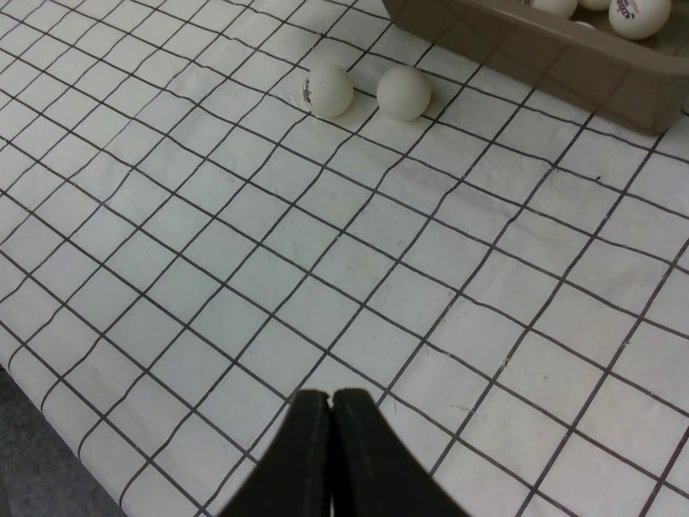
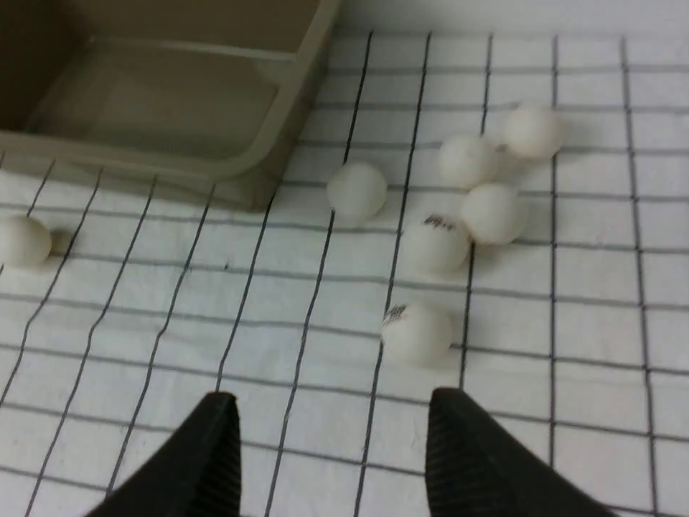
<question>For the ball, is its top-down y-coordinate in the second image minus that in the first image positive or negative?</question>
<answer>positive</answer>
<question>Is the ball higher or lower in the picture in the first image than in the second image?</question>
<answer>higher</answer>
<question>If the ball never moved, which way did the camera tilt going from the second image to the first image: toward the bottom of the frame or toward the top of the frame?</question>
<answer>toward the bottom of the frame</answer>
